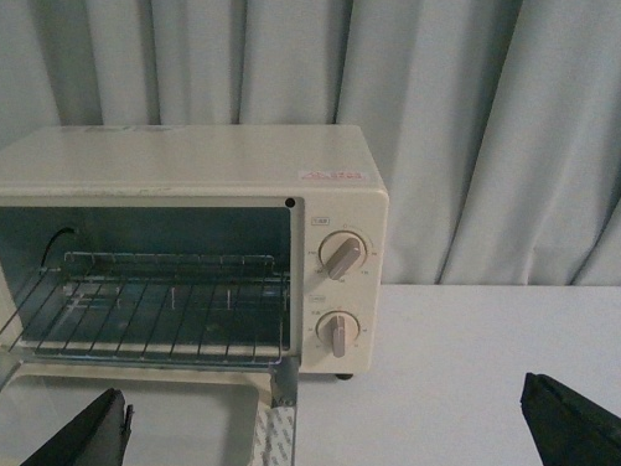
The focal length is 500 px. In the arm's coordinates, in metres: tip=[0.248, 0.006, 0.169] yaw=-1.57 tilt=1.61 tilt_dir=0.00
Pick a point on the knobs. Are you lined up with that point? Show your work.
Knobs: pixel (342, 255)
Going straight down, the gripper lands: below the image
Error right in the image ~ 0.049 m
Error up in the image ~ 0.260 m
Image right, in the arm's axes = (cos(yaw), sin(yaw)) = (cos(-1.57), sin(-1.57)) = (0.001, -1.000)
Image up, in the arm's axes = (-sin(yaw), cos(yaw)) = (1.000, 0.001)
Move = error right * image right + error up * image up = 0.049 * (0.001, -1.000) + 0.260 * (1.000, 0.001) = (0.260, -0.049) m
Target = tip + move = (0.248, 0.006) + (0.260, -0.049) = (0.508, -0.043) m
Distance to move = sqrt(0.260**2 + (-0.049)**2) = 0.265 m
Lined up (within 0.02 m)? 0.265 >= 0.02, so no
